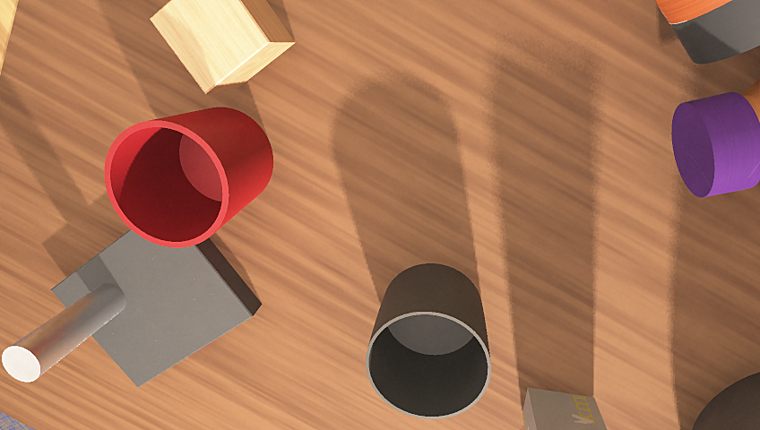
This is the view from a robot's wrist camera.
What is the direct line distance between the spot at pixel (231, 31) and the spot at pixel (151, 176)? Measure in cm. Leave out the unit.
6.6
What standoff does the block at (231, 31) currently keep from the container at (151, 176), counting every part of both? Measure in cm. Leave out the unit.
0.8
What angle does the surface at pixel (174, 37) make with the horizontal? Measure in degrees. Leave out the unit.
0
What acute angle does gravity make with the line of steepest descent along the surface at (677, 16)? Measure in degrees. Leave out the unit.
9
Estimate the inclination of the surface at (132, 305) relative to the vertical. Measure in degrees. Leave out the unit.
90
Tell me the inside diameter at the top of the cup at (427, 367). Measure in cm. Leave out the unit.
4.3
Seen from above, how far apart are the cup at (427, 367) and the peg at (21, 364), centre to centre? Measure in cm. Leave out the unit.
14.6
